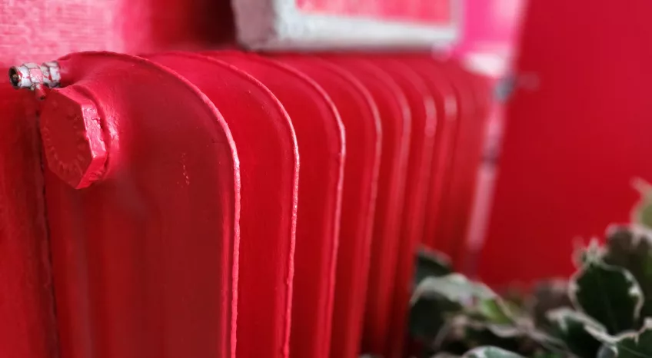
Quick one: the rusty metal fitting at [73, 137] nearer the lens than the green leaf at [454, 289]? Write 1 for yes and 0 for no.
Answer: 1
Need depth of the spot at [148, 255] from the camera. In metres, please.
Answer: It's 0.42 m away.
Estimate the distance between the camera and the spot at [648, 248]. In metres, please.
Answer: About 0.56 m.
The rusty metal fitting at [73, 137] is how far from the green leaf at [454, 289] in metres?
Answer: Somewhere around 0.30 m.
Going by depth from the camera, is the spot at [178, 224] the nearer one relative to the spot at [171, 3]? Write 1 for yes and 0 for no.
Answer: 1
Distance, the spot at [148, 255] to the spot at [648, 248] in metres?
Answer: It's about 0.36 m.
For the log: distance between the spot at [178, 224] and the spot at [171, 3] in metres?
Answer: My estimate is 0.17 m.
